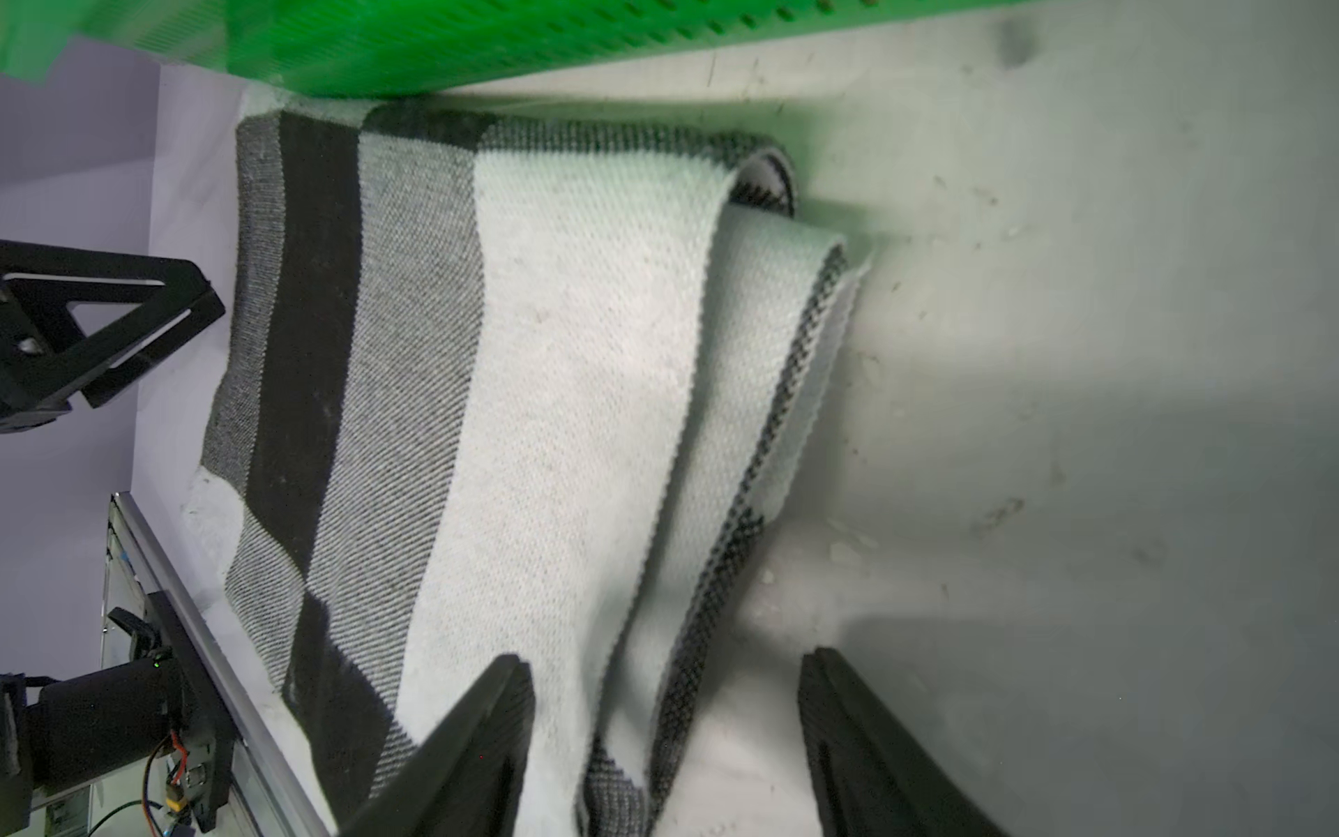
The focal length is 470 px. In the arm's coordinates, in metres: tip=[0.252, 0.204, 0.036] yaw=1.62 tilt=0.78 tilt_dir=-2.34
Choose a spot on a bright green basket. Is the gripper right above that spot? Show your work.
Bright green basket: pixel (323, 47)
Spot straight below the gripper: (682, 668)
Error right in the picture ≈ -0.114 m
Error up in the picture ≈ 0.162 m
Picture right, in the arm's axes = (cos(yaw), sin(yaw)) = (cos(1.62), sin(1.62)) = (-0.049, 0.999)
Picture up, in the arm's axes = (-sin(yaw), cos(yaw)) = (-0.999, -0.049)
Move = error right · picture right + error up · picture up = -0.114 · (-0.049, 0.999) + 0.162 · (-0.999, -0.049) = (-0.156, -0.122) m
Goal = tip + move = (0.252, 0.204) + (-0.156, -0.122) = (0.096, 0.082) m
Distance to move = √((-0.156)² + (-0.122)²) = 0.198 m
Lined up (within 0.02 m)? 0.198 ≥ 0.02, so no
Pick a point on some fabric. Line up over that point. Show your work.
Fabric: pixel (541, 312)
Spot straight below the gripper: (682, 668)
Error right in the picture ≈ -0.034 m
Error up in the picture ≈ 0.075 m
Picture right, in the arm's axes = (cos(yaw), sin(yaw)) = (cos(1.62), sin(1.62)) = (-0.049, 0.999)
Picture up, in the arm's axes = (-sin(yaw), cos(yaw)) = (-0.999, -0.049)
Move = error right · picture right + error up · picture up = -0.034 · (-0.049, 0.999) + 0.075 · (-0.999, -0.049) = (-0.073, -0.038) m
Goal = tip + move = (0.252, 0.204) + (-0.073, -0.038) = (0.179, 0.166) m
Distance to move = √((-0.073)² + (-0.038)²) = 0.082 m
Lined up to begin with (within 0.02 m)? 0.082 ≥ 0.02, so no
